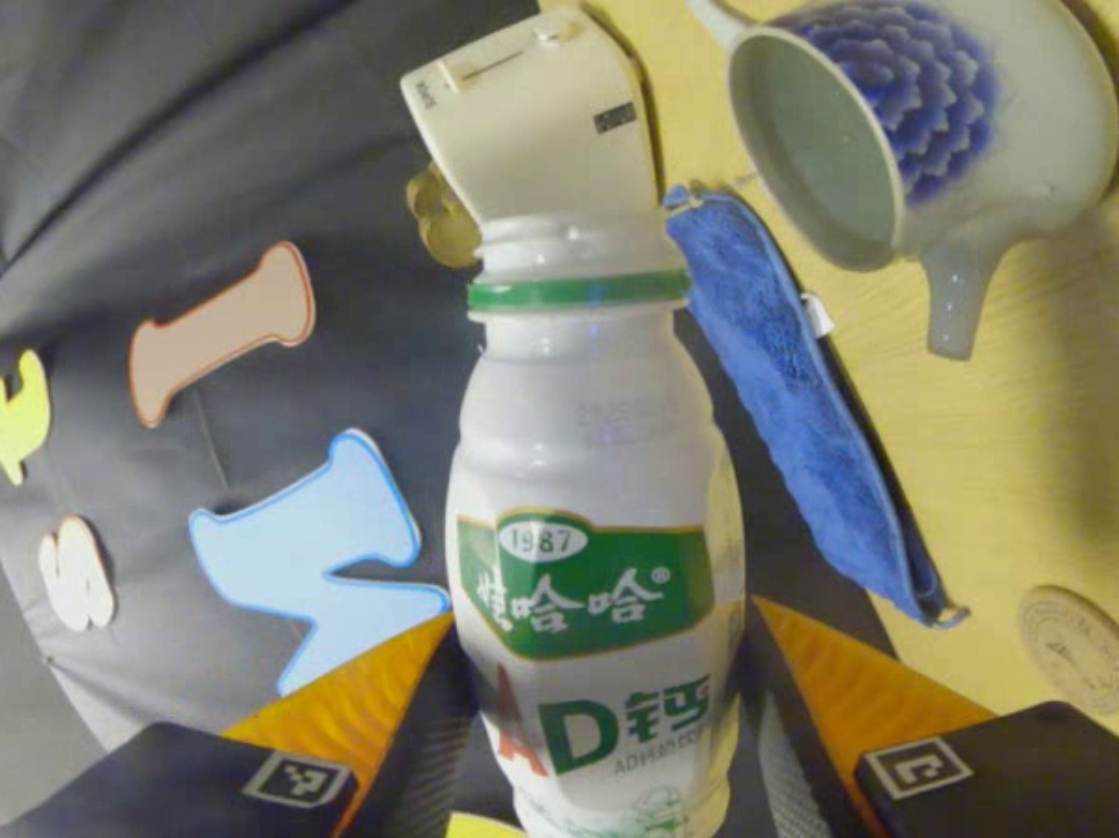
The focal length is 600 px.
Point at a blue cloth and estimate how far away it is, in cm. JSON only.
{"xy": [743, 290], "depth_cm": 39.4}
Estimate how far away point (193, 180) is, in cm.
66.2
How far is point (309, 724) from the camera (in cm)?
7.4
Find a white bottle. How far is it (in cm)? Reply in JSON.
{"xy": [594, 491], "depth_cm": 9.3}
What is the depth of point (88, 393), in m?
0.64
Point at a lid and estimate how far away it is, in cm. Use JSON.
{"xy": [560, 257], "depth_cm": 9.8}
